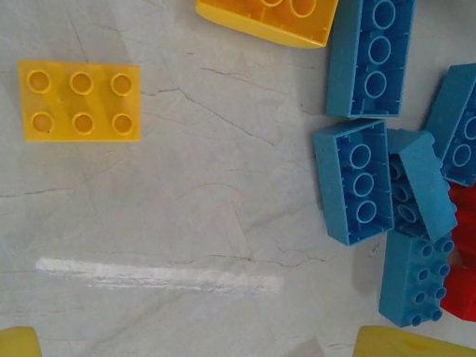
Operator: If someone wants to set a spoon beside the yellow-orange lego @ [284, 12] on the side opposite the gripper, which side, right or left, in the camera's view should they use? Return JSON.
Robot: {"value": "right"}
Operator: If this photo were flipped horizontally, which side of the yellow-orange lego @ [284, 12] would the yellow lego @ [73, 101] appear on, right or left? Return JSON.
Robot: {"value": "right"}
Operator: Relative to the yellow lego @ [73, 101], which way, left or right in the camera view, is the gripper's sideways misalignment? Return JSON.
Robot: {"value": "right"}
